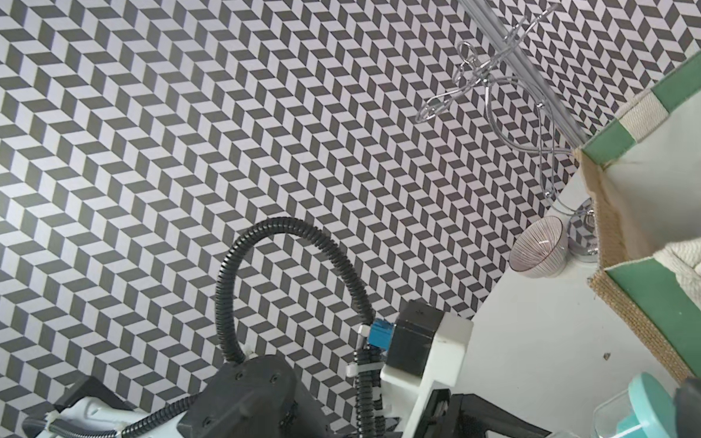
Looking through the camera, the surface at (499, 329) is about 0.65 m away.
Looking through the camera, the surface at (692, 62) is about 0.27 m away.
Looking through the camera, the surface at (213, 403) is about 0.10 m away.
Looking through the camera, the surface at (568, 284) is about 0.57 m away.
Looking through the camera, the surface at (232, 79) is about 0.72 m away.
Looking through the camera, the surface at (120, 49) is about 0.69 m away.
